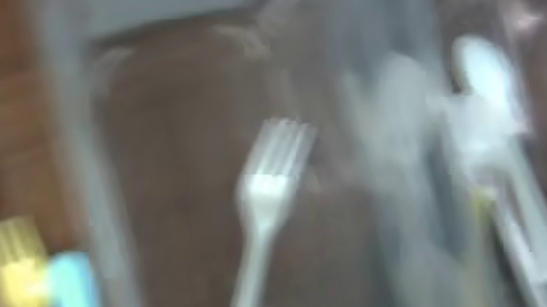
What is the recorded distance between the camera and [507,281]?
338 mm

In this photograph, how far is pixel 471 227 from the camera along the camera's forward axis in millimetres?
336

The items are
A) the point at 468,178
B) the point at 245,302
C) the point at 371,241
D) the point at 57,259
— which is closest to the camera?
the point at 57,259

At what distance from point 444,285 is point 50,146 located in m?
0.244

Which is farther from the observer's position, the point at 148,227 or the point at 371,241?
the point at 371,241

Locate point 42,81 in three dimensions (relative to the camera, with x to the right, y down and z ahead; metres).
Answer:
(-0.128, -0.040, 0.281)

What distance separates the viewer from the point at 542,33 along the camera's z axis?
14.57 inches

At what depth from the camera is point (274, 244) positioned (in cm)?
30.2

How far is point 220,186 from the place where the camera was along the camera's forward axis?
29.9 cm

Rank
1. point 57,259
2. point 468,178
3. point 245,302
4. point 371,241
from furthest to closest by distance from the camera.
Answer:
point 468,178
point 371,241
point 245,302
point 57,259

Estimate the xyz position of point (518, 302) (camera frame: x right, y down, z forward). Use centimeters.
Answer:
(14.9, 9.3, 33.8)

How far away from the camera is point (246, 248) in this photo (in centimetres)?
29.8

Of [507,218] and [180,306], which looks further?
[507,218]

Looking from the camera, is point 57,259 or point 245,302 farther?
point 245,302

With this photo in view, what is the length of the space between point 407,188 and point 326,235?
0.058 meters

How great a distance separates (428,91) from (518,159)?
0.238 feet

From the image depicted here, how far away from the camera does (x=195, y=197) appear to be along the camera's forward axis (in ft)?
0.965

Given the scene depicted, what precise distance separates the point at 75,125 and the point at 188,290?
11.2cm

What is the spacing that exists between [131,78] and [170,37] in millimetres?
33

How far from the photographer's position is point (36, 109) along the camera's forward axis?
0.278 m

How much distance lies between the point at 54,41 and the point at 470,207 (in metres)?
0.264

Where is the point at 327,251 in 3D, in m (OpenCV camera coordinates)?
(0.031, 0.057, 0.310)

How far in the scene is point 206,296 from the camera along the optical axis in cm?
28.8
